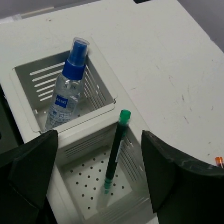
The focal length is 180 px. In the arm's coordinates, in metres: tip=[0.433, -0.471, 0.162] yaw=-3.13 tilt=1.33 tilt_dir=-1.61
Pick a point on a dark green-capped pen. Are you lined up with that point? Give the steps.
Dark green-capped pen: pixel (115, 150)
Going straight down, the gripper lands at: (87, 161)
Error right in the image ≈ 0.023 m
Error up in the image ≈ -0.003 m
Image right, in the arm's axes = (cos(yaw), sin(yaw)) = (cos(-3.13), sin(-3.13)) = (-1.000, -0.012)
Image up, in the arm's axes = (-sin(yaw), cos(yaw)) = (0.012, -1.000)
Move = error right × image right + error up × image up = 0.023 × (-1.000, -0.012) + (-0.003) × (0.012, -1.000) = (-0.023, 0.003) m
New position = tip + move = (0.433, -0.471) + (-0.023, 0.003) = (0.410, -0.468) m
Distance to move = √((-0.023)² + 0.003²) = 0.023 m
Lined up (within 0.02 m)? 0.023 ≥ 0.02, so no
